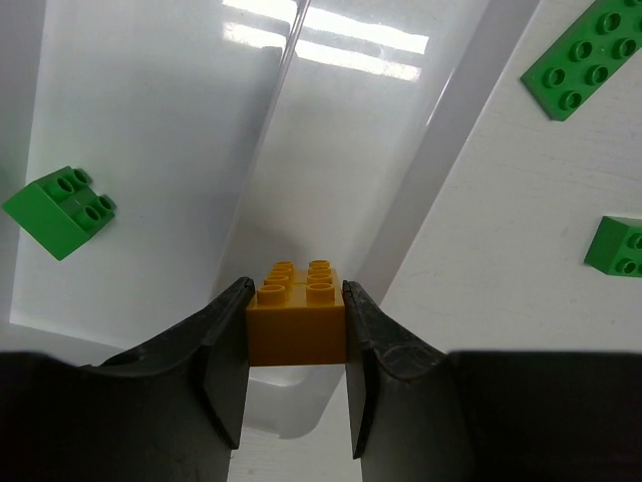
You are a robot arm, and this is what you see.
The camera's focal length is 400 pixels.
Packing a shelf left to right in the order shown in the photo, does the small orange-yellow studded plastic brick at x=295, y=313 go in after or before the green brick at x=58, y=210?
After
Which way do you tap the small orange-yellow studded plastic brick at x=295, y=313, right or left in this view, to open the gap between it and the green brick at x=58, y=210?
Right
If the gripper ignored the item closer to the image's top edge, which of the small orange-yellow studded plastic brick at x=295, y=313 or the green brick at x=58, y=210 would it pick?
The small orange-yellow studded plastic brick
